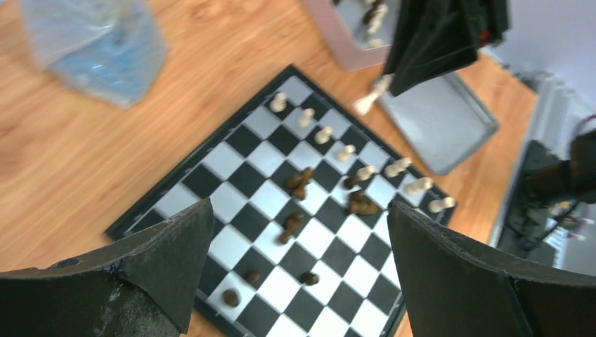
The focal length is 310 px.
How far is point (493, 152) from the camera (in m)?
0.525
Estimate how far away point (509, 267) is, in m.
0.072
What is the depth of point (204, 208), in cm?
13.5
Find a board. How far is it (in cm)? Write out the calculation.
Position in the image: (237, 170)
Edges: (198, 147), (399, 319)
Apparent span = √((399 - 198)² + (319 - 147)²) = 265 px
Real span ≈ 31.2 cm
Distance from the camera = focal length · real span / apparent span = 310 · 31.2 / 265 = 36.5 cm
